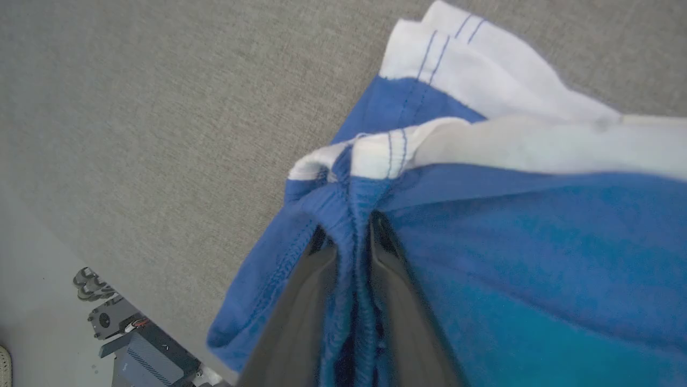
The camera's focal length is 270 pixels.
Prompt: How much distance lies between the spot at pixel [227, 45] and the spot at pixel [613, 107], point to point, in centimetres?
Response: 16.0

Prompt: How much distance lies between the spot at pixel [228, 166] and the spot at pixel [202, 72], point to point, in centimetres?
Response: 4.8

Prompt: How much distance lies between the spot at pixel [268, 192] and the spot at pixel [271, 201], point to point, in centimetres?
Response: 0.5

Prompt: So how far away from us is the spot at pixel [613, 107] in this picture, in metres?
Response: 0.092

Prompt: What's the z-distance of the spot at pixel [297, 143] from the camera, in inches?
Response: 4.7

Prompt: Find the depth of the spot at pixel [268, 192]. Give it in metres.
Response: 0.123

